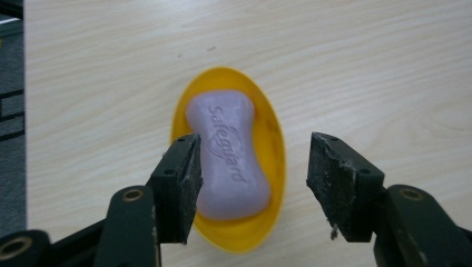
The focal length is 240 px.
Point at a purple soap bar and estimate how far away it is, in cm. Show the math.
Position in the image: (235, 191)
Edges: (220, 90), (236, 218)
Span in the image = sqrt((236 - 220)**2 + (218 - 90)**2) = 129 px
Real span ~ 8.8 cm
Distance = focal length * real span / span in the image = 240 * 8.8 / 129 = 16.4 cm
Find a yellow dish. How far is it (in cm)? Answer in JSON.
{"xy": [238, 235], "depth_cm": 15.2}
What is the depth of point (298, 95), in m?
0.232
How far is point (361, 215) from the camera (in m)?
0.074
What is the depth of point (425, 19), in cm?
26.2
